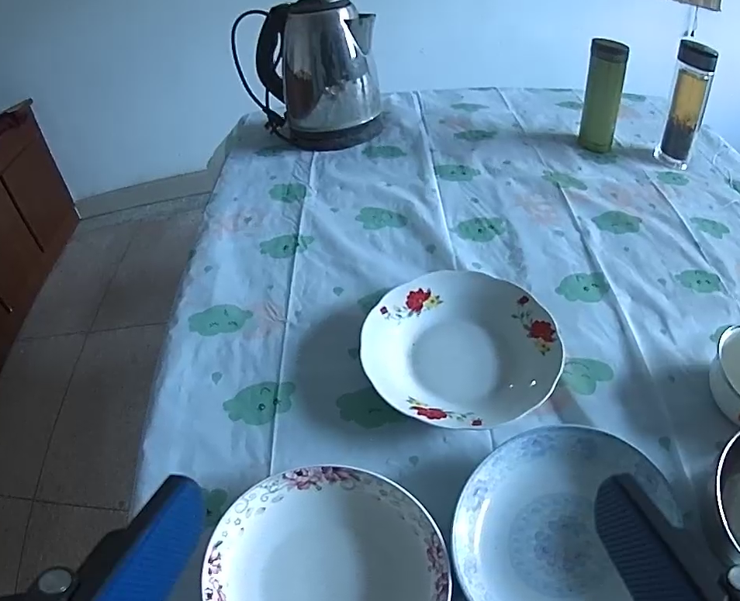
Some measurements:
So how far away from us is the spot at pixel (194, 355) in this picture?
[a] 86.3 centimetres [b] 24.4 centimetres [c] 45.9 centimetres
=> c
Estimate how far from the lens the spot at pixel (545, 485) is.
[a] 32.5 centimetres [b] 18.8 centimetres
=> a
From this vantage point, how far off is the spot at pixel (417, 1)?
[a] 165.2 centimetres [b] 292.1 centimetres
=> a
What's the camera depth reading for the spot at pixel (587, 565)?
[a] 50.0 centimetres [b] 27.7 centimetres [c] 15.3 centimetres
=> b
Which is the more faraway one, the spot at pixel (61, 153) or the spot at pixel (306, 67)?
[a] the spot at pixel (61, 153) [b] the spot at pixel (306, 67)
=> a
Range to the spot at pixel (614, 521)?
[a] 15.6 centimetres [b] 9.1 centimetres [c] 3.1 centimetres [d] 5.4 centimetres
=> b
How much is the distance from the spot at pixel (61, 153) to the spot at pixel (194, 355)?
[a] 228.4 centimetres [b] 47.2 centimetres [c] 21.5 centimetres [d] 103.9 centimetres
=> a
